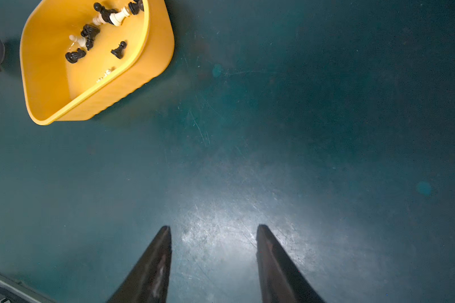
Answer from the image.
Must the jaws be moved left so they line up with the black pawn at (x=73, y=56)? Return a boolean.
true
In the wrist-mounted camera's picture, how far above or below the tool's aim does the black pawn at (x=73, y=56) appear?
up: 4.8 cm
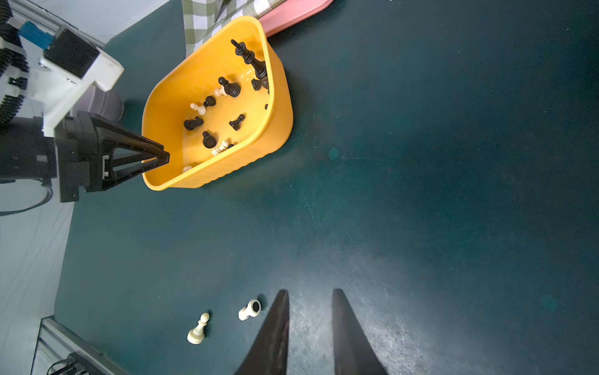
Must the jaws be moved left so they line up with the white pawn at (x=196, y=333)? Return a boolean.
true
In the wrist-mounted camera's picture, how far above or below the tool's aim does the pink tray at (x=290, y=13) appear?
up: 15.8 cm
